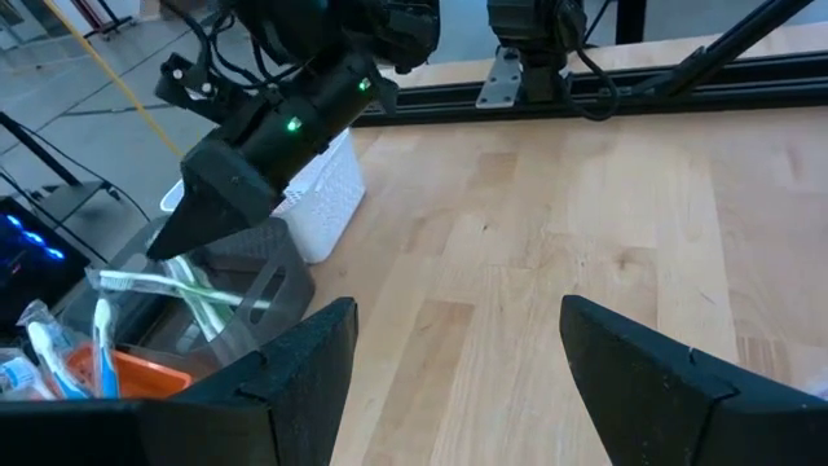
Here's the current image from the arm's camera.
Where should a highlight box go to cover the toothbrush seen at column 70, row 387, left or right?
=> Left
Would the test x > width / 2 evaluate to true for the toothbrush seen at column 70, row 387?
=> No
